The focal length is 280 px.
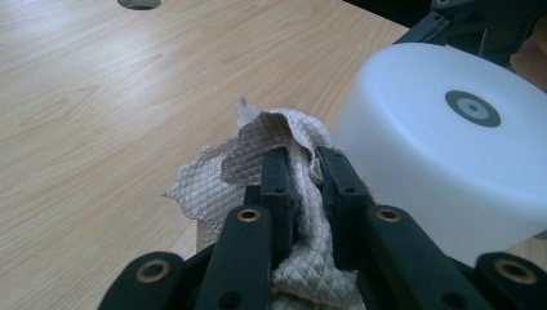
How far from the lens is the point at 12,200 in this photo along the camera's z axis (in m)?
0.168

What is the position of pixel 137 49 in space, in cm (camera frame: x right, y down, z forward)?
(-13.8, -10.7, 28.1)

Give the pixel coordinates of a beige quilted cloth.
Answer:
(258,168)

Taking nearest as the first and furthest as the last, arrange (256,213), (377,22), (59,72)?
1. (256,213)
2. (59,72)
3. (377,22)

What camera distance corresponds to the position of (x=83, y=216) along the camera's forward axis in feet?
0.555

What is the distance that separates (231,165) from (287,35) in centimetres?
28.2

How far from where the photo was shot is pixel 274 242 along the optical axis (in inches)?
3.06

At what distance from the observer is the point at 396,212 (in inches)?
2.79

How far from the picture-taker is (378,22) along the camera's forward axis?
1.382ft

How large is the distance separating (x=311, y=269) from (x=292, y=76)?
24.7 cm

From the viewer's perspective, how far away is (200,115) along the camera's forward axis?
0.782 feet

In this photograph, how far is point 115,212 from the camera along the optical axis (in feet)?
0.571

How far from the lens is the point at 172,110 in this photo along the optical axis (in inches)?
9.30

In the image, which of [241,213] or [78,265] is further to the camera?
[78,265]

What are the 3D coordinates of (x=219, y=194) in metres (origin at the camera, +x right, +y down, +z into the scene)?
(-0.023, 0.017, 0.119)

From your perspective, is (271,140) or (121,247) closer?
(271,140)

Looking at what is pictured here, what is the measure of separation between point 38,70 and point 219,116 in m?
0.162
